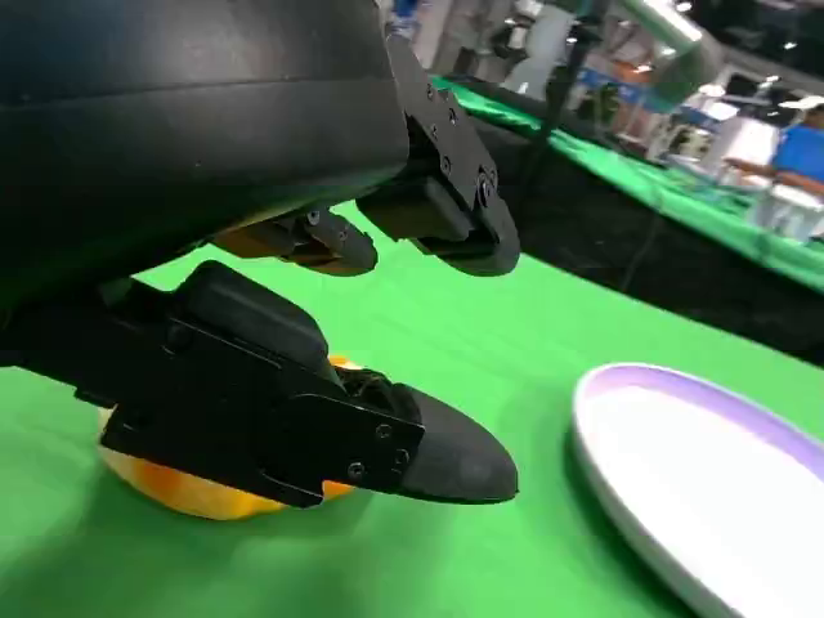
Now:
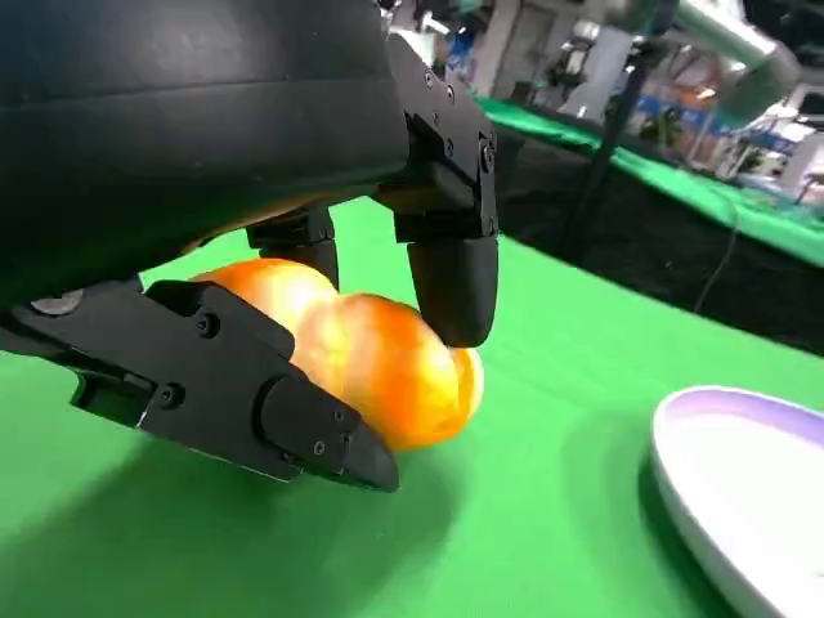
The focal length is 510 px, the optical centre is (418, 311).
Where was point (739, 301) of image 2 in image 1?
[660, 278]
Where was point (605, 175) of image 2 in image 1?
[543, 156]
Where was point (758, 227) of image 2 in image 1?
[678, 209]
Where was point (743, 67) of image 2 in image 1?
[673, 52]
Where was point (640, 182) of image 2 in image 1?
[575, 163]
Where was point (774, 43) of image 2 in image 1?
[700, 30]
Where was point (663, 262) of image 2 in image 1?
[594, 239]
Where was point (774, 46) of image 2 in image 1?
[700, 34]
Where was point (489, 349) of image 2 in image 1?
[434, 331]
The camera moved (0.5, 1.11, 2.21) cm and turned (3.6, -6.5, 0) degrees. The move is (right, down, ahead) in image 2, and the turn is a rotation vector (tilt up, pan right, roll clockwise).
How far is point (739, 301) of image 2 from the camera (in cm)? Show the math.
In image 1: (660, 278)
Lens distortion: small
Corrected for the turn = (660, 278) rotated by (-3.6, 6.5, 0) degrees = (735, 309)
Shift in y = 309 − 301 = 8 px, too small to triangulate
Depth by eye ≈ 81.2 cm
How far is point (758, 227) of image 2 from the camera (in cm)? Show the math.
In image 1: (678, 209)
Lens distortion: small
Corrected for the turn = (678, 209) rotated by (-3.6, 6.5, 0) degrees = (752, 236)
Shift in y = 236 − 227 = 9 px, too small to triangulate
Depth by eye ≈ 76.4 cm
